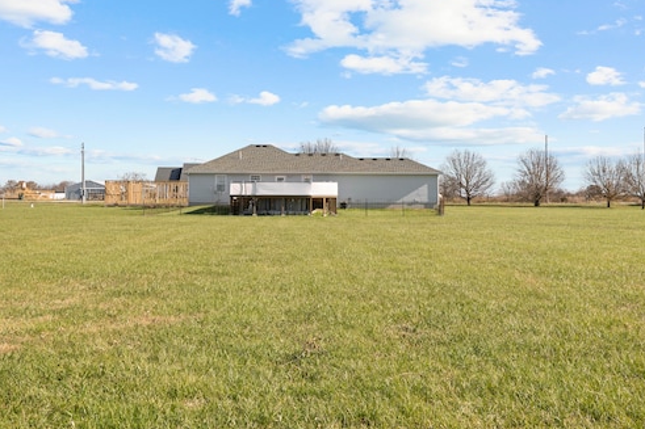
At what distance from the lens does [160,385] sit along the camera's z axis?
3890mm

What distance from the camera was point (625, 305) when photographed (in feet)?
21.9

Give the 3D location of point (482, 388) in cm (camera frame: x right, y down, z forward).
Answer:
(120, 130, 375)

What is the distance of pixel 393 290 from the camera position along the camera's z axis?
302 inches

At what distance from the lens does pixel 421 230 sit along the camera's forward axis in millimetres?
20488

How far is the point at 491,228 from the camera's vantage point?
21.5m

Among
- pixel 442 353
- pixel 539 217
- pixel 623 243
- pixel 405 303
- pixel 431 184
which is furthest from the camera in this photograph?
pixel 431 184

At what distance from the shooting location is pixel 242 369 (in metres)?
4.23

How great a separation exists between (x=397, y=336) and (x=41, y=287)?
5.87m

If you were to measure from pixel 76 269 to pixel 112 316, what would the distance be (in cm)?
427

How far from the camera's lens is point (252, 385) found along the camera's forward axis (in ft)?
12.6

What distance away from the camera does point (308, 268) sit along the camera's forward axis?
391 inches

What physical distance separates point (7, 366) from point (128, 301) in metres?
2.70

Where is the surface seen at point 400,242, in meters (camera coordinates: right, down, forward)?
(2.38, 0.85, 15.42)

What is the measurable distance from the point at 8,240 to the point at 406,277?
41.3ft

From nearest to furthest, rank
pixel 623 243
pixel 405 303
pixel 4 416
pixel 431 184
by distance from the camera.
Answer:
pixel 4 416
pixel 405 303
pixel 623 243
pixel 431 184

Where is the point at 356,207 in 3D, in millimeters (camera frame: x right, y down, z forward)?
(3265, -623, 47705)

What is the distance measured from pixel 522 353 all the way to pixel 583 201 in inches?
3234

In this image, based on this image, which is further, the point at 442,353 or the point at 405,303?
the point at 405,303

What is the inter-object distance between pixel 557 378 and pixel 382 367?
4.51 ft

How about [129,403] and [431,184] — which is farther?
[431,184]

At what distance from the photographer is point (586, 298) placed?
23.3 feet

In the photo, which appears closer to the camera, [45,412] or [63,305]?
[45,412]
